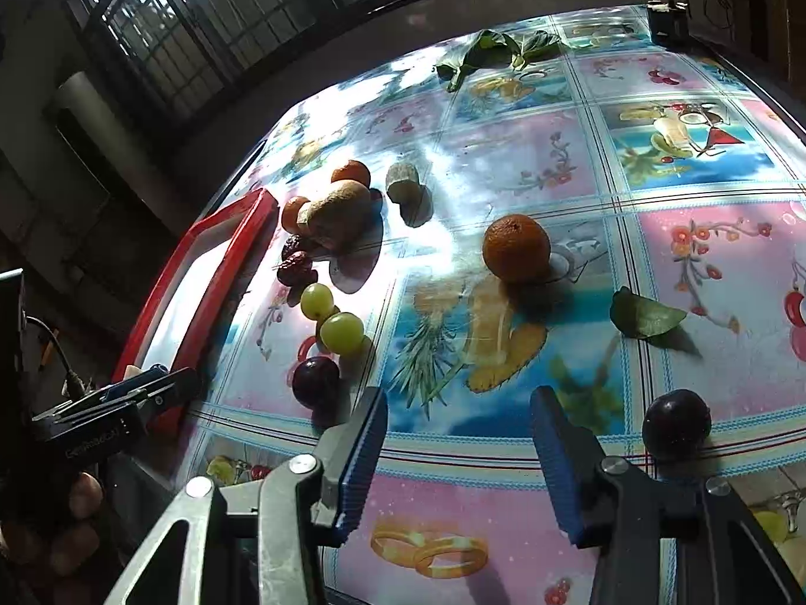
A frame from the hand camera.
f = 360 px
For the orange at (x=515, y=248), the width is 3.6 cm.
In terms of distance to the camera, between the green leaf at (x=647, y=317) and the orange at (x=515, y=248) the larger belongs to the orange.
